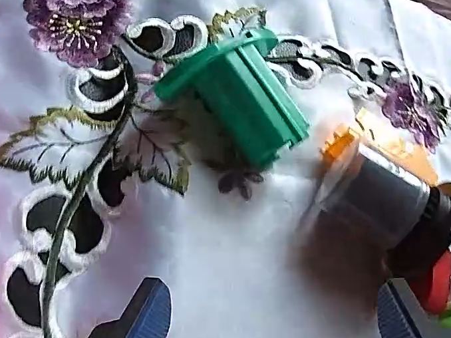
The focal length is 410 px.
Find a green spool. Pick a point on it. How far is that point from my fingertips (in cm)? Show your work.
Where the fingertips would meet: pixel (272, 281), depth ~ 13.1 cm
Green spool: pixel (239, 104), depth ~ 18.5 cm
Ahead = object depth - fingertip depth = 18.5 - 13.1 = 5.4 cm
Right of the fingertips ~ -1.5 cm
Down from the fingertips ~ -6.7 cm
Total distance = sqrt(ahead**2 + right**2 + down**2) = sqrt(5.4**2 + (-1.5)**2 + (-6.7)**2) = 8.7 cm
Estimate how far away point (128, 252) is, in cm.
16.5
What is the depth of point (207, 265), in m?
0.176
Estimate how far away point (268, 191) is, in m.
0.204
